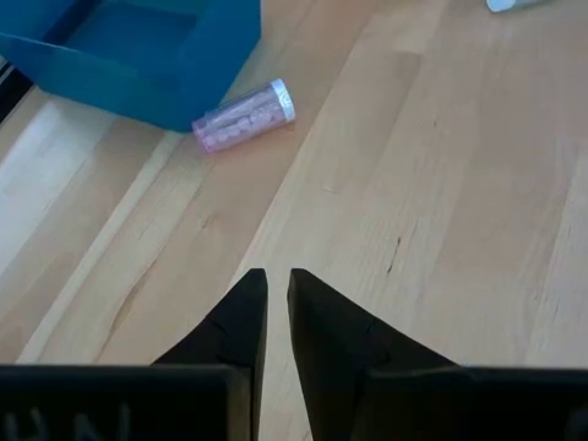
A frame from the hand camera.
Prompt: up/down in my cam frame to face the blue bin at (108, 71)
Response: up

Prompt: lateral delta fingertips to the blue bin at (108, 71)
Answer in centimeters. Round it.
Response: left: 9

Prompt: How far must I push the gripper forward so the fingertips line up with the blue bin at (108, 71) in centimeters? Round it.
Response: 15

